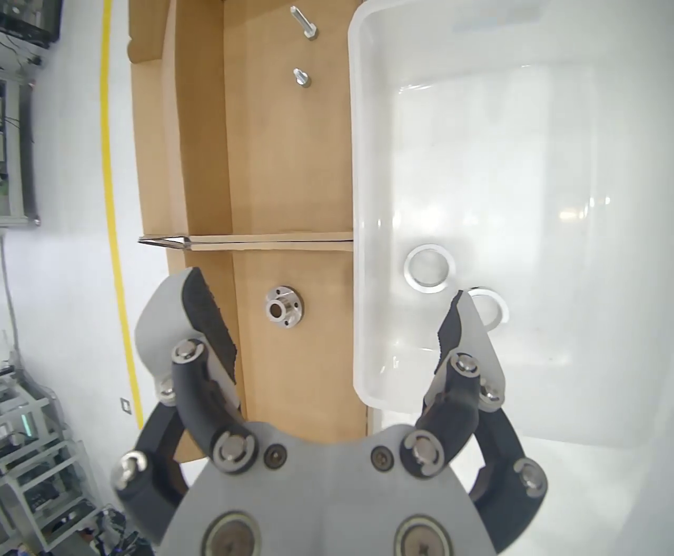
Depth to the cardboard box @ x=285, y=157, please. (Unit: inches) 11.8 inches
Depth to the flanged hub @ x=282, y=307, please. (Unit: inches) 12.1 inches
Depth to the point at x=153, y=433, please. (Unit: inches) 2.8 inches
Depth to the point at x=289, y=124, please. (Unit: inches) 11.5 inches
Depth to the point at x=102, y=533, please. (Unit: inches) 102.6 inches
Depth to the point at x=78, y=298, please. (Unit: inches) 73.3 inches
